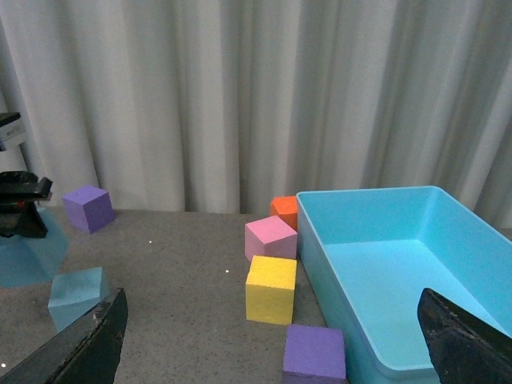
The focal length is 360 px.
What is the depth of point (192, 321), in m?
0.46
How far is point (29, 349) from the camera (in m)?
0.42
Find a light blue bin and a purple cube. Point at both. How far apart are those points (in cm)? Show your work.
Light blue bin: pixel (375, 245), depth ≈ 59.8 cm
Purple cube: pixel (313, 356), depth ≈ 33.9 cm
Offset in the image plane ≈ 18.2 cm
Depth offset = 59.8 − 33.9 = 25.9 cm
Total distance = √(offset in the image plane² + depth offset²) = √(18.2² + 25.9²) = 31.7 cm
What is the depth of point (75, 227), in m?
0.66
